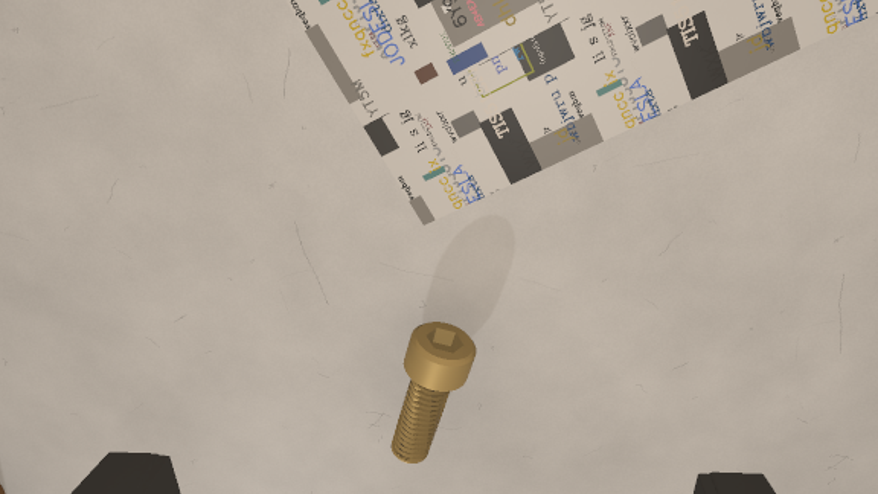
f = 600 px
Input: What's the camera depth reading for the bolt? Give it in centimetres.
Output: 21.3
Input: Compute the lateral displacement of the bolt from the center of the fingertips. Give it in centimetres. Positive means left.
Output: 1.1
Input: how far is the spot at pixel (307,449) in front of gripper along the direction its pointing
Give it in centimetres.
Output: 11.5
